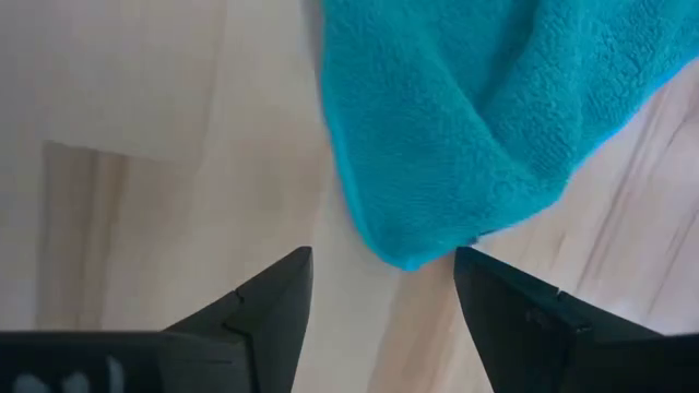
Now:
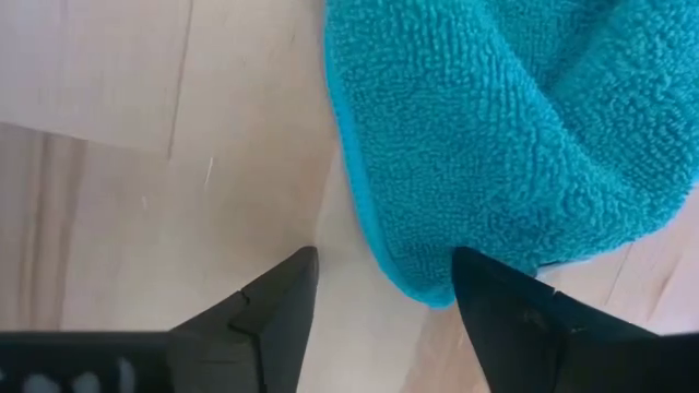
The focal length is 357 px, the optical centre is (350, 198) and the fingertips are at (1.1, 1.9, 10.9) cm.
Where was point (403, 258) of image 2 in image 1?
[382, 235]
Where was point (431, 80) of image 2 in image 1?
[405, 106]
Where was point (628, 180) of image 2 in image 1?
[533, 171]
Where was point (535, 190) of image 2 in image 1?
[475, 181]
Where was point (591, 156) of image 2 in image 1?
[510, 156]
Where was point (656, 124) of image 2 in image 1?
[549, 133]
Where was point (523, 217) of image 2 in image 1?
[468, 201]
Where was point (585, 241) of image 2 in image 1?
[509, 215]
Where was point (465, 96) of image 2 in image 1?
[429, 117]
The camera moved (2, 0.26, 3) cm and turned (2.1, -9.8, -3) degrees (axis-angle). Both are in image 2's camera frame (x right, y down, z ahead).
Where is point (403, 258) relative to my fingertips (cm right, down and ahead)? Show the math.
Match in image 1: (382, 235)
Lens distortion: small
Without the rotation = (382, 235) rotated by (-2.1, 9.8, 3) degrees = (443, 253)
Shift in x = 443 − 403 = 40 px
Pixels from centre = 443 − 350 = 93 px
Depth = (focal length × move right − pixels from centre × move ahead) / shift = (357 × 2 − 93 × 3) / 40 = (714 − 279) / 40 = 435 / 40 = 10.9 cm
Right of the camera = (x − centre x) × depth / focal length = (403 − 350) × 10.9 / 357 = 1.6 cm
Down from the camera = (y − centre y) × depth / focal length = (258 − 198) × 10.9 / 357 = 1.8 cm
From the fingertips = (right, down, depth) − fingertips = (1.6, 1.8, 10.9) − (1.1, 1.9, 10.9) = (0.5, -0.1, 0.0) cm
Between the fingers? yes
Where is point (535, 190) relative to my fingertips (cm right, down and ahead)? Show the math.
Match in image 1: (475, 181)
Lens distortion: small, but the point shifts too little to triangulate reliably
Estimated depth ≈ 10.1 cm
Right of the camera = (x − centre x) × depth / focal length = (535 − 350) × 10.1 / 357 = 5.2 cm
Down from the camera = (y − centre y) × depth / focal length = (190 − 198) × 10.1 / 357 = -0.2 cm
From the fingertips = (right, down, depth) − fingertips = (5.2, -0.2, 10.1) − (1.1, 1.9, 10.9) = (4.1, -2.1, -0.8) cm
Between the fingers? no
